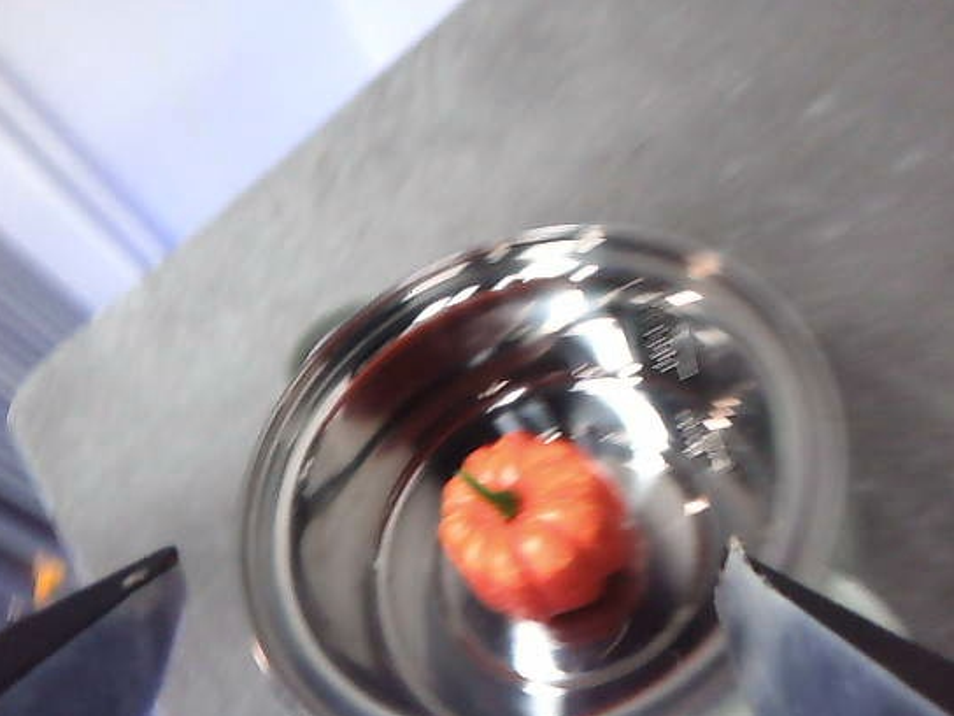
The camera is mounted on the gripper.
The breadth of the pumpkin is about 8.1 centimetres.
